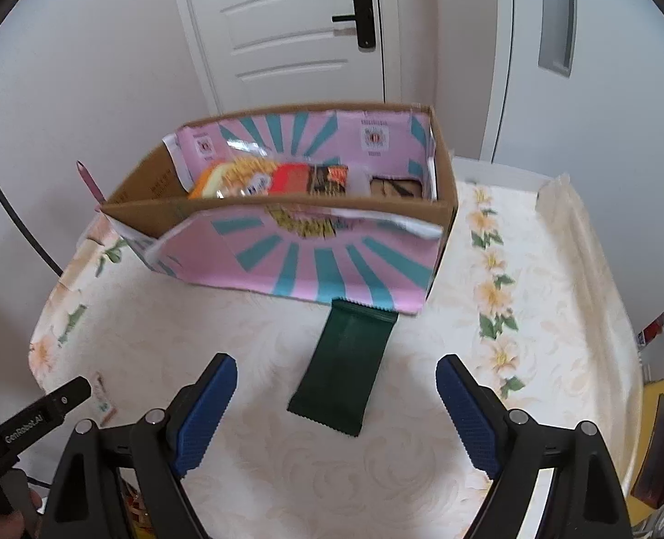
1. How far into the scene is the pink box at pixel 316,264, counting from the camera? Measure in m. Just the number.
0.199
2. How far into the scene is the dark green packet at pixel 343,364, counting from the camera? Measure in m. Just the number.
0.189
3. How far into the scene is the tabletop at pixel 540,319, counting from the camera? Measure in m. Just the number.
0.194
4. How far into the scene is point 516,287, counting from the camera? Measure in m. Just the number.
0.217
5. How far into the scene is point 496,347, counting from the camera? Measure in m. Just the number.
0.187
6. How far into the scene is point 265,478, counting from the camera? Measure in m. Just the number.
0.146
